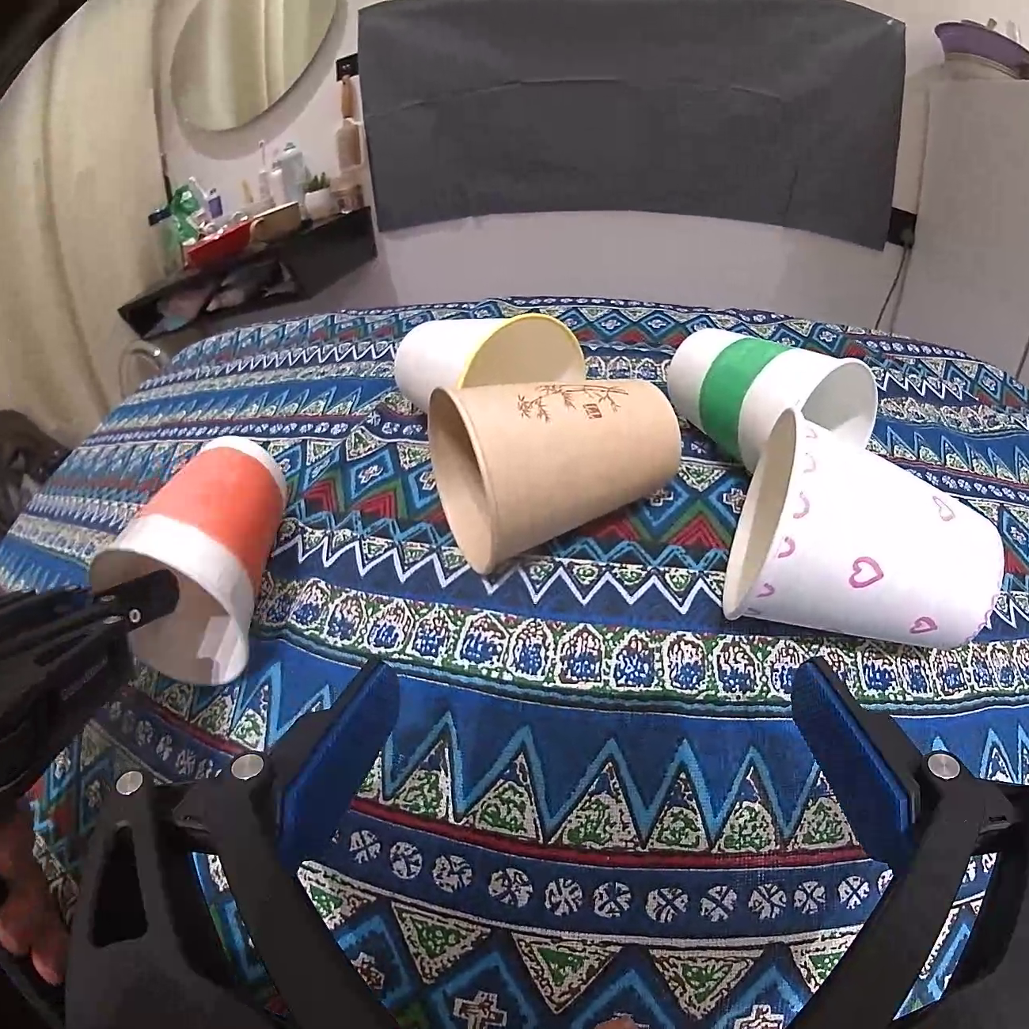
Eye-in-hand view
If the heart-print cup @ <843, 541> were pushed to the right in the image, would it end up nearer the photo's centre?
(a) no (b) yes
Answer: a
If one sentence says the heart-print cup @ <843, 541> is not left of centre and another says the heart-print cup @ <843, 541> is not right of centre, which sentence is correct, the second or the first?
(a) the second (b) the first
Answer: b
